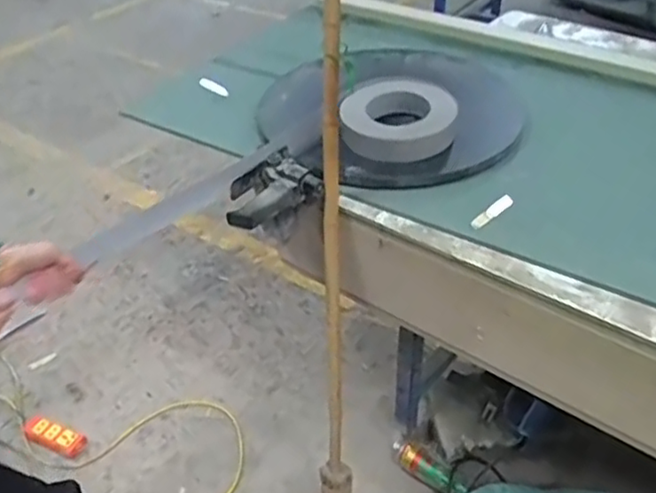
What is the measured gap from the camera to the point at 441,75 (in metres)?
1.419

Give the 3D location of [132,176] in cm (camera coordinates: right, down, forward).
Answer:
(-73.7, -26.2, 247.2)

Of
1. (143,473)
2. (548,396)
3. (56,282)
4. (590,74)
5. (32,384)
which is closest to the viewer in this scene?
(56,282)

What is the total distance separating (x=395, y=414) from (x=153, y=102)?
0.895 meters

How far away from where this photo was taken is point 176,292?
2004 millimetres

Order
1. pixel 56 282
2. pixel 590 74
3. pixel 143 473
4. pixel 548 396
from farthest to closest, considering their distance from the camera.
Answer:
pixel 143 473 → pixel 590 74 → pixel 548 396 → pixel 56 282

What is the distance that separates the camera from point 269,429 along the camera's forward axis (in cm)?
157.4

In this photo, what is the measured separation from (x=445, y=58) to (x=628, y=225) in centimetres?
53.0

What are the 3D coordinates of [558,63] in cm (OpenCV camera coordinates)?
(50.1, -39.9, 142.8)

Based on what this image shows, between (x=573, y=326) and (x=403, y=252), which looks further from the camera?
(x=403, y=252)

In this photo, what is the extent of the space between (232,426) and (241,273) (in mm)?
578

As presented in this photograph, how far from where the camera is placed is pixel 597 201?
111.0 cm

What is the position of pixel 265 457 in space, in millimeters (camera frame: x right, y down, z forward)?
(-146, 492, 1527)

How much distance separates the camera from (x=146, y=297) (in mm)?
2002

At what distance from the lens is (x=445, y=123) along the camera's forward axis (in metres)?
1.079

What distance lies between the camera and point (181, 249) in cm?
209.2

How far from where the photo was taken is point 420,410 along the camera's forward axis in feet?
5.033

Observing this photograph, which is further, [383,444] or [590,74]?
[383,444]

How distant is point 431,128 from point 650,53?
59.9 cm

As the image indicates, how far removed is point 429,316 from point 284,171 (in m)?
0.325

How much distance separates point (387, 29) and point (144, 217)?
4.040 feet

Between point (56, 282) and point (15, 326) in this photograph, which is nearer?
point (56, 282)

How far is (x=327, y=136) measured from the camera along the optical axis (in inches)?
38.46
